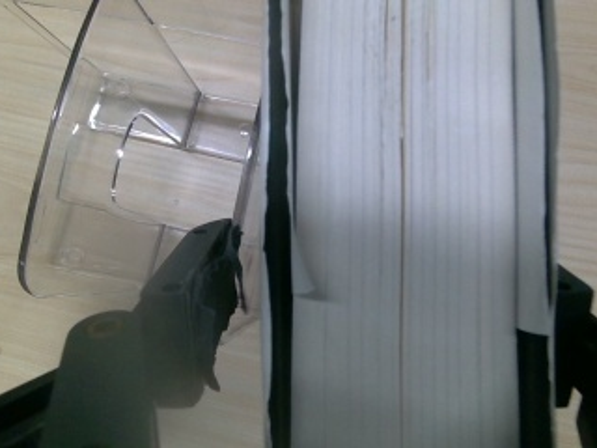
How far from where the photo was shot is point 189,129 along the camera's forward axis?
0.288 m

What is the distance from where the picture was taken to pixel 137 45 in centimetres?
22.8

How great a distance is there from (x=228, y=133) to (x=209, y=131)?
1.3 centimetres

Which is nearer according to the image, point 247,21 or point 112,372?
point 112,372

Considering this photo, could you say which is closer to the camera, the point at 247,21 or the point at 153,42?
the point at 153,42

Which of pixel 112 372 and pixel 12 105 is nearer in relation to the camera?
pixel 112 372

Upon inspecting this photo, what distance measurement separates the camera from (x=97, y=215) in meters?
0.288

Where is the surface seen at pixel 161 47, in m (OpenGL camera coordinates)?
(-0.082, 0.105, -0.243)

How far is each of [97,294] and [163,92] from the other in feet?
0.489

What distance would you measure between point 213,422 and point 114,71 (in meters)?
0.229

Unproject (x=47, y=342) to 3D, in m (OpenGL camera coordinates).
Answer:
(-0.173, -0.082, -0.284)

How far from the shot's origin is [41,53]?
0.305m

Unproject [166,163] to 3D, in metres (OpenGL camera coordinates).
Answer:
(-0.092, 0.043, -0.287)

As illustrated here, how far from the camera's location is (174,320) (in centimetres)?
7.2

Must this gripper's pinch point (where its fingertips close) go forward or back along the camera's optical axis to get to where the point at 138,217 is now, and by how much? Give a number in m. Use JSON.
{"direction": "forward", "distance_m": 0.173}

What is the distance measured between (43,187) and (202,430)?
18.9 centimetres

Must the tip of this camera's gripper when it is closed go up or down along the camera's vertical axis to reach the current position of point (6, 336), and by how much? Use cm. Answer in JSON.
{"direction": "down", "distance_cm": 7.3}

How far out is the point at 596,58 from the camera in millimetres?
269

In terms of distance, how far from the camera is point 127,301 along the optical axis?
27.9 cm

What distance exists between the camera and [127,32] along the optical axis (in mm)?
209

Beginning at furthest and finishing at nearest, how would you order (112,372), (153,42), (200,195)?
(200,195) > (153,42) > (112,372)

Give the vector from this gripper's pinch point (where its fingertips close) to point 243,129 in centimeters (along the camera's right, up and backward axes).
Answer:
(-5.0, 7.2, -17.2)

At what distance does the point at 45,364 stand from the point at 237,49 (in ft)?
0.846

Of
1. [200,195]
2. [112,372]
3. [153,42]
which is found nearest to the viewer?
[112,372]

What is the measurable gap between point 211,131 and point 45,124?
0.409ft

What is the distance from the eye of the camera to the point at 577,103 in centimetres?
26.7

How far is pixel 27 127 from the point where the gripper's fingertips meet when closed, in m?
0.292
